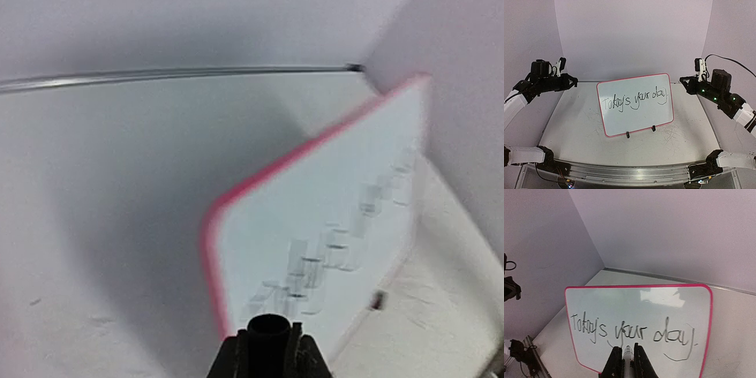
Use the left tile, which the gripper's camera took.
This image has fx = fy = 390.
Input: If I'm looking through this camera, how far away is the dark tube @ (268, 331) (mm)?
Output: 93 mm
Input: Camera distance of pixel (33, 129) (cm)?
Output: 49.1 cm
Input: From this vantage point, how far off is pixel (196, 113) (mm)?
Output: 641 mm
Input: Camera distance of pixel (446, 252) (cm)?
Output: 69.5 cm
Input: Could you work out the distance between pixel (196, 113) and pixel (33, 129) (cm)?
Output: 26.6 cm
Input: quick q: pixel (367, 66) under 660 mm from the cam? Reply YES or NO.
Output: NO
